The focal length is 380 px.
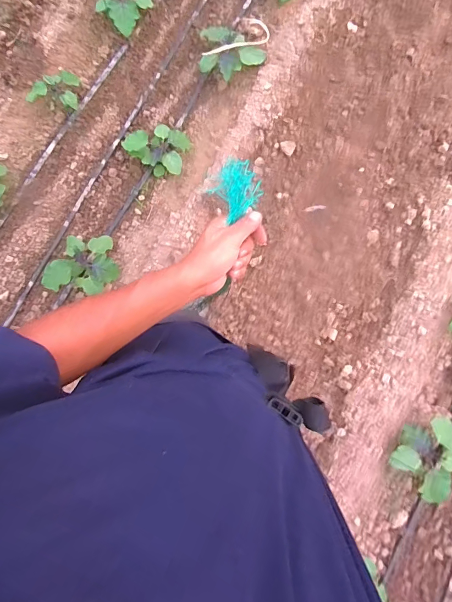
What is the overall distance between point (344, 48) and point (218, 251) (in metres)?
1.61

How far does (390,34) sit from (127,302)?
6.025 ft

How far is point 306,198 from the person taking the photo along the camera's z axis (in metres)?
1.57

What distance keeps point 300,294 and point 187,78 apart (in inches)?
41.93

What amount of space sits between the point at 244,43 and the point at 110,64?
602mm

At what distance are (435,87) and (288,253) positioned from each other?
983 mm

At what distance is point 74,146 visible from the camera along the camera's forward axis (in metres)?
1.53

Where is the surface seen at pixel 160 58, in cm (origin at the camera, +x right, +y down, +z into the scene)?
(-29.9, -111.1, 156.2)

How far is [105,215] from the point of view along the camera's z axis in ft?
5.03

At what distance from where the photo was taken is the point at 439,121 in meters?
1.56

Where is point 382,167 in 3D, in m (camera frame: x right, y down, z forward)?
(0.645, -0.563, 1.567)

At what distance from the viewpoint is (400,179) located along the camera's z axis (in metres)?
1.57

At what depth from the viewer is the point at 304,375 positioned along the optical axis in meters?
1.54

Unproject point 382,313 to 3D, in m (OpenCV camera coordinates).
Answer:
(0.587, 0.033, 1.534)

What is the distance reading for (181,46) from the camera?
5.132ft

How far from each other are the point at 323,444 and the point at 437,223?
0.94 metres

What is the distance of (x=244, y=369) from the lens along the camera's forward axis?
0.52 m

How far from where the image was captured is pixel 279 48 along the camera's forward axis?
1489 millimetres
